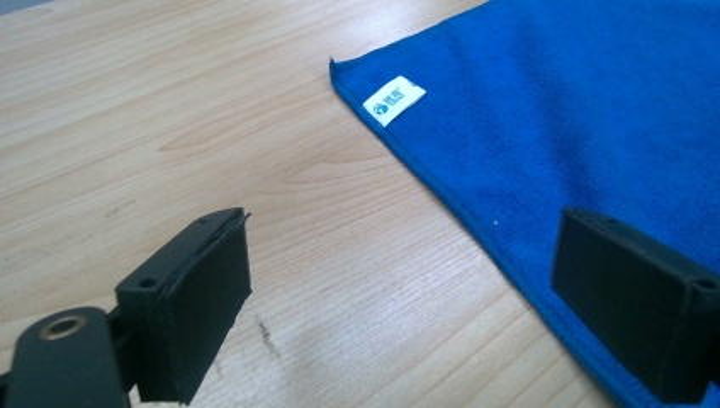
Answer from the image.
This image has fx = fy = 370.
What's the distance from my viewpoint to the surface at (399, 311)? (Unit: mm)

153 millimetres

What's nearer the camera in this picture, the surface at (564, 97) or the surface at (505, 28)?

the surface at (564, 97)

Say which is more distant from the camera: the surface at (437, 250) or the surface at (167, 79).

the surface at (167, 79)

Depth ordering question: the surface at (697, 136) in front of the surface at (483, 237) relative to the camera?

no

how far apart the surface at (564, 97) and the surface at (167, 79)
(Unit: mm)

239 millimetres

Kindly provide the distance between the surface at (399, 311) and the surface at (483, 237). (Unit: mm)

52 millimetres

